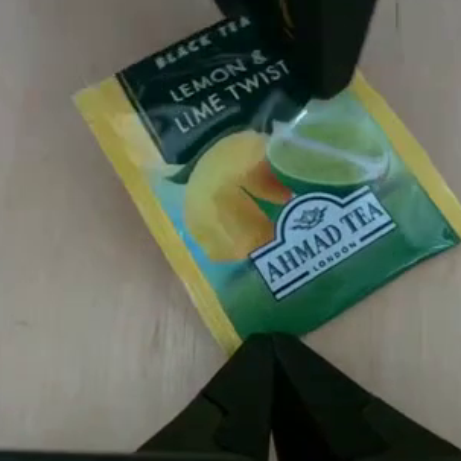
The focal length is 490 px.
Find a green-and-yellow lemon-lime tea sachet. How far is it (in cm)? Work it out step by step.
Position in the image: (295, 201)
Endpoints: (199, 34), (356, 300)
Size in the image = sqrt((356 - 199)**2 + (300 - 34)**2) = 309 px
Actual size ~ 7.4 cm
Depth = focal length * actual size / size in the image = 490 * 7.4 / 309 = 11.7 cm
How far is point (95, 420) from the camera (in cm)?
11.1
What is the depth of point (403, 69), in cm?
13.2
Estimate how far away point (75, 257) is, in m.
0.12
